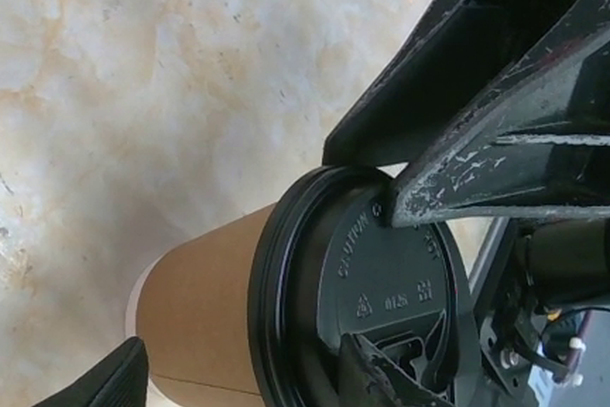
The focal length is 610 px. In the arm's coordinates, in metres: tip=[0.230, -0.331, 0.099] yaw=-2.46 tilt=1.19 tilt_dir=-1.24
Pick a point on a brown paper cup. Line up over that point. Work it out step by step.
Brown paper cup: at (192, 303)
Where the gripper would land: (241, 350)
Error right in the picture ≈ 0.008 m (measured in the arm's xy plane; from this camera angle, the point appears left of the landing spot)
Error up in the picture ≈ 0.016 m
Picture right, in the arm's axes = (cos(yaw), sin(yaw)) = (cos(-2.46), sin(-2.46)) = (-0.777, -0.630)
Picture up, in the arm's axes = (-sin(yaw), cos(yaw)) = (0.630, -0.777)
Move = error right × picture right + error up × picture up = 0.008 × (-0.777, -0.630) + 0.016 × (0.630, -0.777) = (0.004, -0.017) m
New position = tip + move = (0.230, -0.331) + (0.004, -0.017) = (0.234, -0.348) m
Distance to move = √(0.004² + (-0.017)²) = 0.017 m
Lined up before moving (within 0.02 m)? 0.017 < 0.02, so yes
